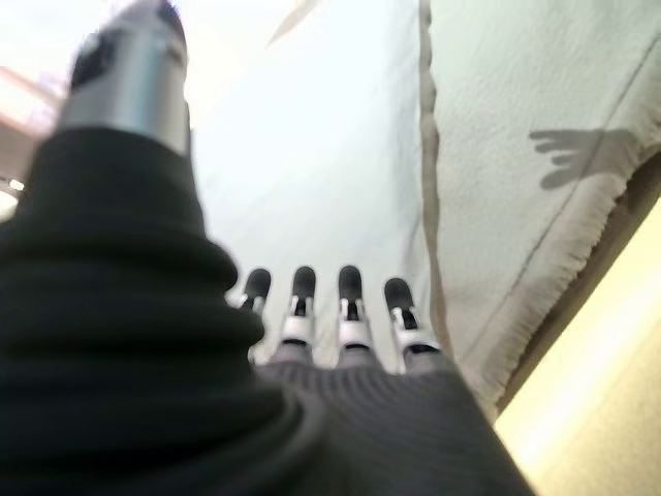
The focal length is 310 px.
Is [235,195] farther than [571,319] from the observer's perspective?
Yes

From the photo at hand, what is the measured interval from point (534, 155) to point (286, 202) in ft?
1.133

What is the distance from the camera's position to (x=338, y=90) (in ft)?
1.619

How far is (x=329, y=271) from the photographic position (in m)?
0.430

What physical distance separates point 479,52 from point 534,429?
0.596m

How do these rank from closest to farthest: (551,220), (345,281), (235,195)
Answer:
(345,281) < (551,220) < (235,195)

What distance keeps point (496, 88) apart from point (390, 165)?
0.553 feet

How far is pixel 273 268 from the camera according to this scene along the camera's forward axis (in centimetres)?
50.6

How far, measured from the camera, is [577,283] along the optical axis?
387mm

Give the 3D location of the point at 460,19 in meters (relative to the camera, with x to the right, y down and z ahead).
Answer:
(0.217, -0.324, 0.422)

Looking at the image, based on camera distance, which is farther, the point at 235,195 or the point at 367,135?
the point at 235,195

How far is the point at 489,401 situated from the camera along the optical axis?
0.416 meters

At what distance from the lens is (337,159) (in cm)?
45.6

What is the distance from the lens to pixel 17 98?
198.3cm

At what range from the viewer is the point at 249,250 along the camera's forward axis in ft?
1.840

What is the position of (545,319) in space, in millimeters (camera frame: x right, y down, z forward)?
(313, 88, 396)

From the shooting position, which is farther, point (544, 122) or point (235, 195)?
point (235, 195)

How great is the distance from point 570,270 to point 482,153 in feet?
0.589

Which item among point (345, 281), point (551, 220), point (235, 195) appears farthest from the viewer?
point (235, 195)

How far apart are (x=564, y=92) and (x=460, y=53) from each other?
0.136 m

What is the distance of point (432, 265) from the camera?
0.364 metres

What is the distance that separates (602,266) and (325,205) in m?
0.367

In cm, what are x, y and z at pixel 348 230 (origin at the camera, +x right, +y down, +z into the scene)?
(6.1, -2.9, 41.9)
